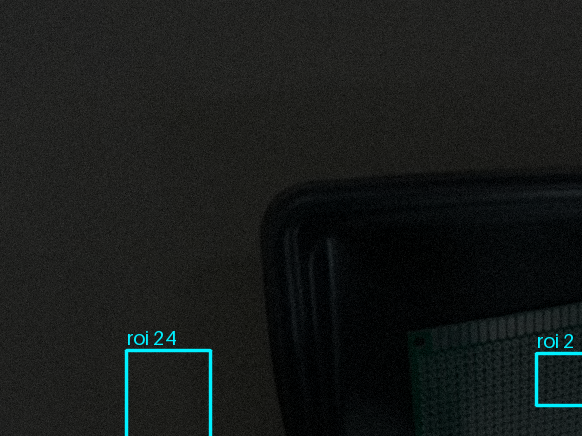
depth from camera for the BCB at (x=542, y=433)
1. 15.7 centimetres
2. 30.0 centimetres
1
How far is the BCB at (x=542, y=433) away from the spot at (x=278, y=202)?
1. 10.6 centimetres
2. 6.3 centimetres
1
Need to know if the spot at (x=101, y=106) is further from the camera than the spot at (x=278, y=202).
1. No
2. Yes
2
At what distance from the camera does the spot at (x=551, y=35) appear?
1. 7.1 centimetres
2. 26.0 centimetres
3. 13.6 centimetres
3
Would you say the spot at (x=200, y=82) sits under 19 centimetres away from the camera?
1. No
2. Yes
2
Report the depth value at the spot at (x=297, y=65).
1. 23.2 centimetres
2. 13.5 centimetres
2
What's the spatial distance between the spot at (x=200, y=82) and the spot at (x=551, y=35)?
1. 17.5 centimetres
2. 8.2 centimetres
2
